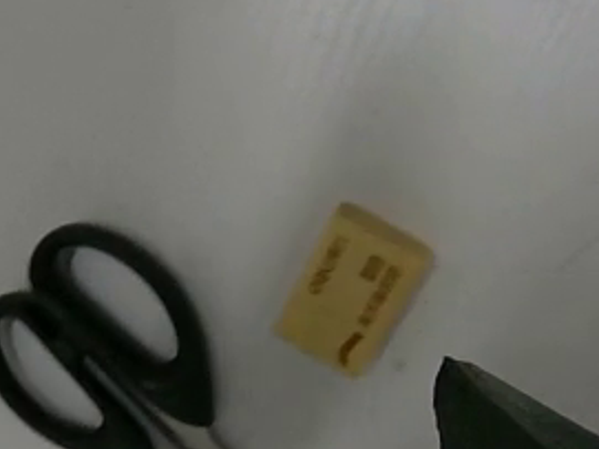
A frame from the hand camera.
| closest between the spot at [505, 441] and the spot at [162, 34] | the spot at [505, 441] |
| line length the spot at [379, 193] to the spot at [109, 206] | 6.7 centimetres |
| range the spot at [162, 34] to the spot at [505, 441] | 12.4 centimetres |
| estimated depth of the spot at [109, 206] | 21.4 centimetres |
